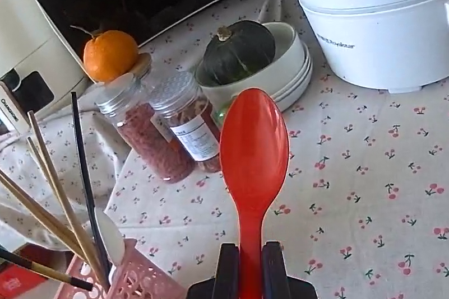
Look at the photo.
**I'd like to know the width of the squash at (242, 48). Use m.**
Close to 0.101 m.

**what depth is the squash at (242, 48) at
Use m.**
About 0.416 m.

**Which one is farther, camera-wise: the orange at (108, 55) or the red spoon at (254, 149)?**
The orange is further away.

